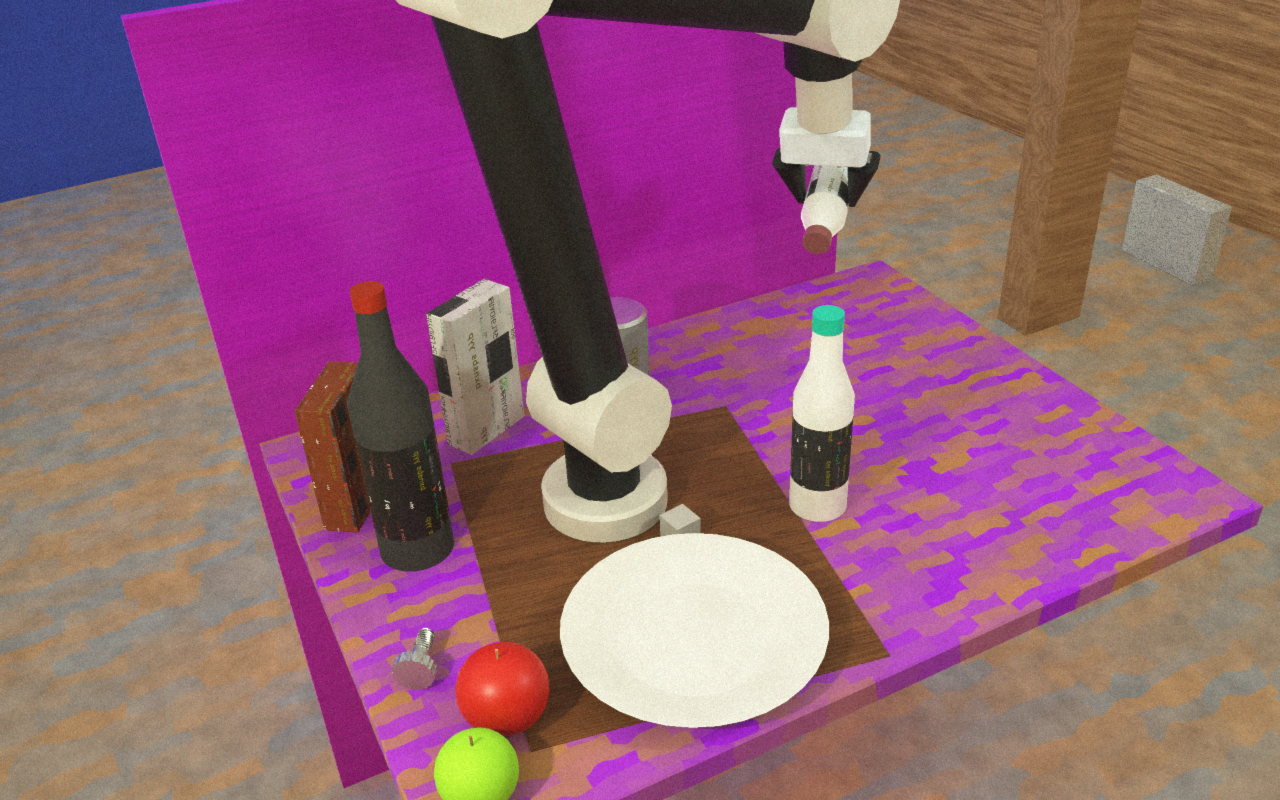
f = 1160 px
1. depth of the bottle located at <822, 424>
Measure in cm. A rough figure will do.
About 113 centimeters
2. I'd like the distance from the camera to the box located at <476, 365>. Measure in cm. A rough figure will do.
About 128 centimeters
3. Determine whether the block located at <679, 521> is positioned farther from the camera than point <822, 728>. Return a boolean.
False
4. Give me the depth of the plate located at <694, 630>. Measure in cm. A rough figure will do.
About 107 centimeters
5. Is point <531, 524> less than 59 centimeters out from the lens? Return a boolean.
False
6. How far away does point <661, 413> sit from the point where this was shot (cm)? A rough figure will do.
About 115 centimeters
